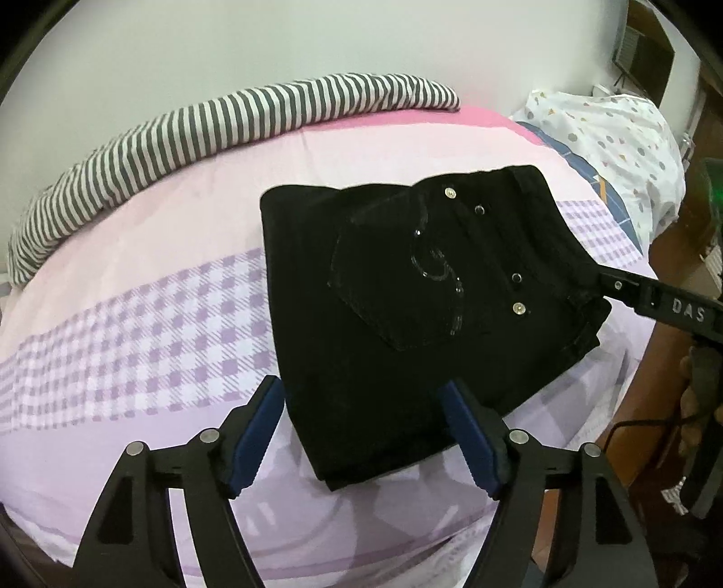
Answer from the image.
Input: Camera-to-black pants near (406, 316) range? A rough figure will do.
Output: Roughly 176 mm
